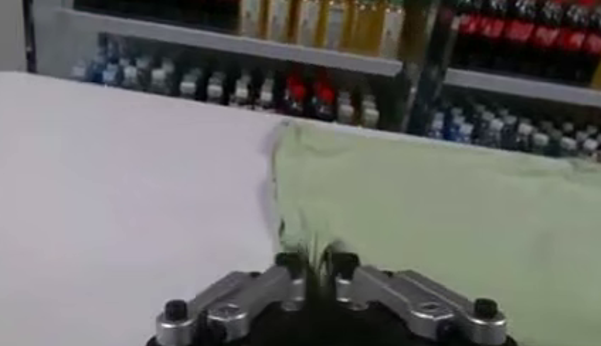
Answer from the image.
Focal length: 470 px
From where the picture was taken, the point at (440, 132) is about 131.1 cm away.
From where the picture was taken, the point at (247, 209) is about 35.2 cm away.
From where the picture was taken, the point at (114, 338) is about 23.3 cm away.
From where the picture was taken, the point at (270, 51) is about 118.8 cm away.
